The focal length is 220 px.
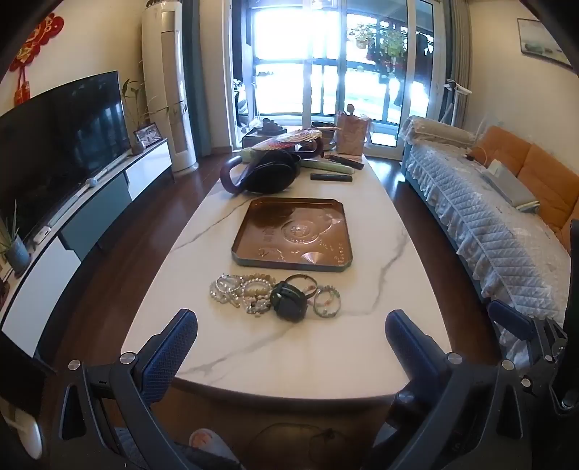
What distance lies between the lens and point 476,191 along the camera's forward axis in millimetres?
784

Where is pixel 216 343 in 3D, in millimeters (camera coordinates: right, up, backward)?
(-118, -159, -320)

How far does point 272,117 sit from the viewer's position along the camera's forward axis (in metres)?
3.25

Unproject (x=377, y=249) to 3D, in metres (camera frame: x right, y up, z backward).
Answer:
(0.200, -0.010, -0.485)

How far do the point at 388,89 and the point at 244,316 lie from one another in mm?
3274

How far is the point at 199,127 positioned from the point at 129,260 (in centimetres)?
153.9

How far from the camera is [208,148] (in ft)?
6.91

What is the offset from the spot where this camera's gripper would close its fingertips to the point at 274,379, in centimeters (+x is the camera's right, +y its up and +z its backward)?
(-2.3, -16.0, -15.0)

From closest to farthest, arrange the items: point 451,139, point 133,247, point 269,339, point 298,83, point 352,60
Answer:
point 269,339
point 133,247
point 451,139
point 352,60
point 298,83

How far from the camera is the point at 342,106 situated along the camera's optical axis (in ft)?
6.39

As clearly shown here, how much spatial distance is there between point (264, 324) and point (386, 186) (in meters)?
1.62

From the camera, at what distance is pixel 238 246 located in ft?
1.59

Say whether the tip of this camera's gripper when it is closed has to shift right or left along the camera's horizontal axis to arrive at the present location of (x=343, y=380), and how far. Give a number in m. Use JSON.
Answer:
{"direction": "right", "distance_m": 0.079}

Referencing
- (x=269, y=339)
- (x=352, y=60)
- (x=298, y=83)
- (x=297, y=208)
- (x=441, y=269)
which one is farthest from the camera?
(x=298, y=83)

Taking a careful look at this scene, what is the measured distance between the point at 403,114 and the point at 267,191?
7.103 feet

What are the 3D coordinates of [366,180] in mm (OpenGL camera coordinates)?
(276, 232, -749)

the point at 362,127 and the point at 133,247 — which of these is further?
the point at 133,247

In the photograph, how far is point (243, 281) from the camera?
16.25 inches

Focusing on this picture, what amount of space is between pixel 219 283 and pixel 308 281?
0.17 m

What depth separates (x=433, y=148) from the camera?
1.22 meters

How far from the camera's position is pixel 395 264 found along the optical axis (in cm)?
45.0

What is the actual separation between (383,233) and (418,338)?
0.49 meters

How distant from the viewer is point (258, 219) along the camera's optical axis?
1.858ft

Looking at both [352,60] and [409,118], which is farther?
[352,60]

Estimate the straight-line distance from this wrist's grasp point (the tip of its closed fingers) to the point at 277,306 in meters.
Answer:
0.23

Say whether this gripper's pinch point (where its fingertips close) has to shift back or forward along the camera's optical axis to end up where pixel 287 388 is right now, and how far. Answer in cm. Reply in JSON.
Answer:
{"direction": "forward", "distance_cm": 14.0}

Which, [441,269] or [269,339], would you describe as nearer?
[269,339]
